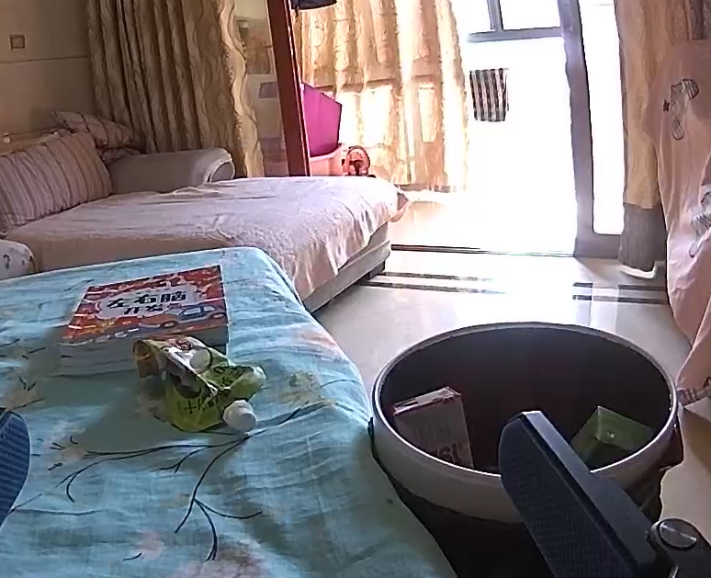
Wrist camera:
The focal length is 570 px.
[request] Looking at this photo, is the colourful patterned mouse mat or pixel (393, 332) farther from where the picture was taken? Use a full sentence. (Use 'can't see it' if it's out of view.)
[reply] can't see it
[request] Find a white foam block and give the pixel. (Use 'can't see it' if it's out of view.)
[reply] can't see it
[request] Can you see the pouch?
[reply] Yes.
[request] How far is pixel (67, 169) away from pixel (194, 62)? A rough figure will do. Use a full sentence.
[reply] The direct distance between pixel (67, 169) and pixel (194, 62) works out to 0.8 m.
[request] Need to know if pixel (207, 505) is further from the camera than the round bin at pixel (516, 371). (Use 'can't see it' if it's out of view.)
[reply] No.
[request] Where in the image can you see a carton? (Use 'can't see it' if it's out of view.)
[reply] (437, 427)
